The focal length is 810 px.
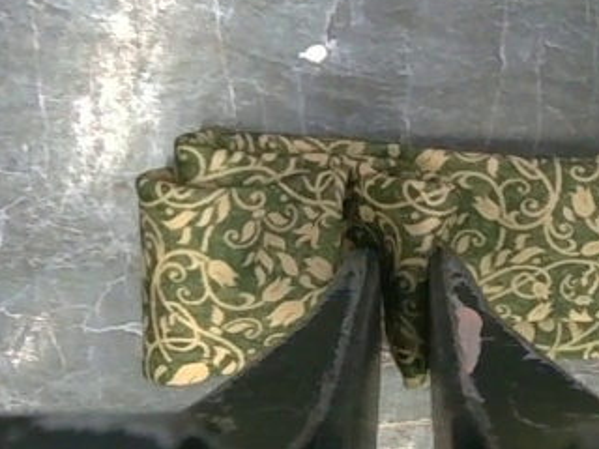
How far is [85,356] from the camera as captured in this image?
0.560ft

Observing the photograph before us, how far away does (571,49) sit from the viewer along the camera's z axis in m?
0.15

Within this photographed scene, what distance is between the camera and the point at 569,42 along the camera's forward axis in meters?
0.15

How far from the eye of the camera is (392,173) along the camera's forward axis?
5.91 inches

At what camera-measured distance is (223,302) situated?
151 mm

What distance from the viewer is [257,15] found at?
0.15m

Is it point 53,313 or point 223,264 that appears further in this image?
point 53,313

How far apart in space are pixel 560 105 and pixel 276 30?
0.191 feet

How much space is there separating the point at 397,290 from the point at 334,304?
3.6cm

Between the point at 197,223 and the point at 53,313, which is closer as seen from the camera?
the point at 197,223

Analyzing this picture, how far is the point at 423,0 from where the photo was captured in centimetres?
15.3

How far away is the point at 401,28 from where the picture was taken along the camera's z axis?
0.15 m

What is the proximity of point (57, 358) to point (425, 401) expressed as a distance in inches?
2.96

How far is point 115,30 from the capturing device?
0.16 m

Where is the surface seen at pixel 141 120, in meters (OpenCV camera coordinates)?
(-0.030, -0.020, 0.159)

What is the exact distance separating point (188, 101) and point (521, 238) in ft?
0.23

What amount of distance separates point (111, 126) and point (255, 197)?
3.4 centimetres

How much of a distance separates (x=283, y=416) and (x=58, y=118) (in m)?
0.10

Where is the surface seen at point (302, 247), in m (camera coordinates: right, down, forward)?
(0.001, 0.004, 0.150)

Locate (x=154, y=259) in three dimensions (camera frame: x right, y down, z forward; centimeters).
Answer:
(-2.5, 0.6, 14.9)
